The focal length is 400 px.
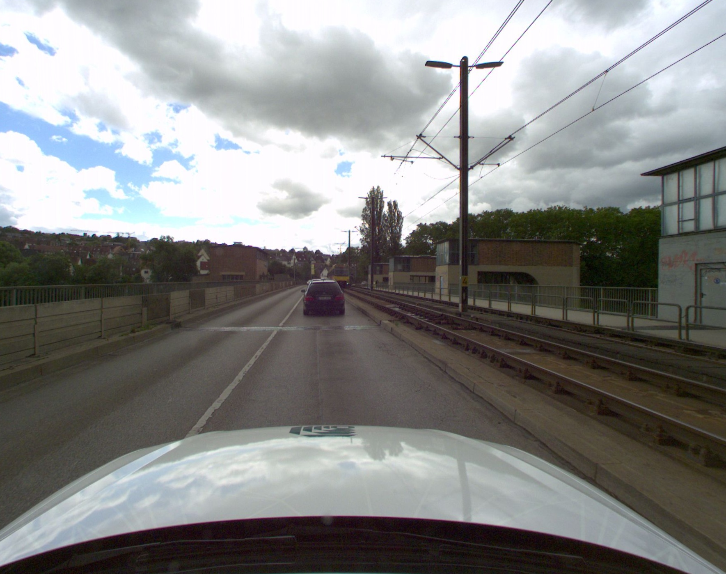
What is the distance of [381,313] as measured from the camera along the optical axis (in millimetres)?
14939

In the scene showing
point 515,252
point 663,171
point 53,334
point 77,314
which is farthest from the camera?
point 515,252

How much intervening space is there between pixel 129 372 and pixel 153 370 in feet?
1.20

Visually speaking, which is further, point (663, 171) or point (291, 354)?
point (663, 171)

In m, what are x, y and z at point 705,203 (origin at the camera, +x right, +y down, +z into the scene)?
(10.98, -2.73, 14.35)

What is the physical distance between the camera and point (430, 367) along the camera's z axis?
21.8 feet

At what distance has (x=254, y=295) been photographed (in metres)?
31.0

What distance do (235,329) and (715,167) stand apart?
15870mm

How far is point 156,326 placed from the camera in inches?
417

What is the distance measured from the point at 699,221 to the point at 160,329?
1760 centimetres

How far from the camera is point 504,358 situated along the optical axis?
6.92 metres

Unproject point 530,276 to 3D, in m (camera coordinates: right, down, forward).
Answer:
(16.22, -1.08, 41.70)

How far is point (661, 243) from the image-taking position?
52.1 ft

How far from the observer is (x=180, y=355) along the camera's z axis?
7.39m

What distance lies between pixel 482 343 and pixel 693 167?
11423 mm

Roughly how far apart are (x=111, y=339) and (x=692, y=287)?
17.7 metres

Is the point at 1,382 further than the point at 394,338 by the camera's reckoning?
No

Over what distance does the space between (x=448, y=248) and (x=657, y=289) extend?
23.6 metres

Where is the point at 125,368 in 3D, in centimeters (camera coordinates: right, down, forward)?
(-407, 136, 639)

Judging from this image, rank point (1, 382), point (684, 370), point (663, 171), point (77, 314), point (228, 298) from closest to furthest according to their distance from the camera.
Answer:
point (1, 382), point (684, 370), point (77, 314), point (663, 171), point (228, 298)

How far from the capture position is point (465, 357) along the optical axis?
7471mm

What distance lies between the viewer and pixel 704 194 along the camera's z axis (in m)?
14.3

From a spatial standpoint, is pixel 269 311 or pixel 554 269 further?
pixel 554 269
